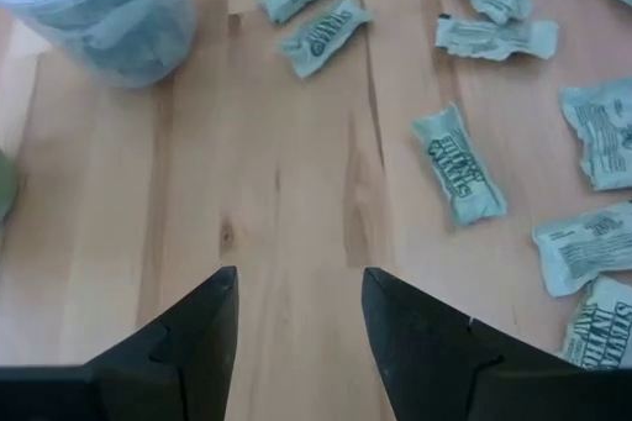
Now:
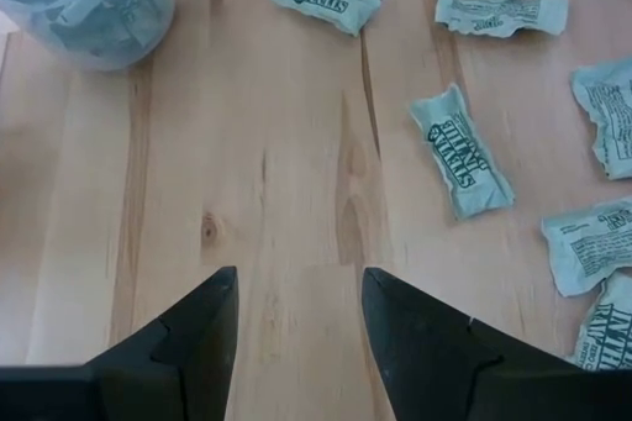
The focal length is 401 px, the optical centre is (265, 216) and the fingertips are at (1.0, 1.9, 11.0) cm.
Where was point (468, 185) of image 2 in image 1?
[465, 195]
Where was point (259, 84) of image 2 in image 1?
[273, 102]
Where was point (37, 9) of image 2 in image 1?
[73, 34]
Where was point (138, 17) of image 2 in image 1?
[163, 40]
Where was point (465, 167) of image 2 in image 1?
[462, 179]
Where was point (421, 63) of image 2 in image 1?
[422, 83]
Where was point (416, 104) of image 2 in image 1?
[417, 121]
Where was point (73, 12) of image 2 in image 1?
[106, 36]
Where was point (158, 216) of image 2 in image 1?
[179, 222]
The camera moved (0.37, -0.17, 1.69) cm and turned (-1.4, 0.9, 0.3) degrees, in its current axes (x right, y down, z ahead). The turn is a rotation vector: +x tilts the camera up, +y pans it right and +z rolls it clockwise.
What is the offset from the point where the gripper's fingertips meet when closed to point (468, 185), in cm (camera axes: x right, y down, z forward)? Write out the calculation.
In image 1: (465, 195)
Lens distortion: small
With the camera's turn undone = (465, 195) rotated by (1.4, -0.9, -0.3) degrees = (457, 184)
Shift in x = 457 - 468 = -11 px
Pixels from centre = 457 - 265 = 192 px
Depth = (focal length · move right - pixels from centre · move ahead) / shift = (401 · 0.37 - 192 · 1.69) / (-11) = (148.37 - 324.48) / (-11) = -176.11 / (-11) = 16.0 cm
Right of the camera = (x - centre x) · depth / focal length = (468 - 265) · 16.0 / 401 = 8.1 cm
Down from the camera = (y - centre y) · depth / focal length = (185 - 216) · 16.0 / 401 = -1.2 cm
Offset = (right, down, depth) - fingertips = (8.1, -1.2, 16.0) - (1.0, 1.9, 11.0) = (7.1, -3.1, 5.0) cm
Between the fingers? no
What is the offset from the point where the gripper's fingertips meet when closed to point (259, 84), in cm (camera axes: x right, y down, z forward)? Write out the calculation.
In image 1: (273, 102)
Lens distortion: small
With the camera's turn undone = (273, 102) rotated by (1.4, -0.9, -0.3) degrees = (266, 91)
Shift in x = 266 - 259 = 7 px, too small to triangulate
Estimated depth ≈ 21.5 cm
Right of the camera = (x - centre x) · depth / focal length = (259 - 265) · 21.5 / 401 = -0.3 cm
Down from the camera = (y - centre y) · depth / focal length = (84 - 216) · 21.5 / 401 = -7.1 cm
Offset = (right, down, depth) - fingertips = (-0.3, -7.1, 21.5) - (1.0, 1.9, 11.0) = (-1.3, -9.0, 10.5) cm
Between the fingers? no
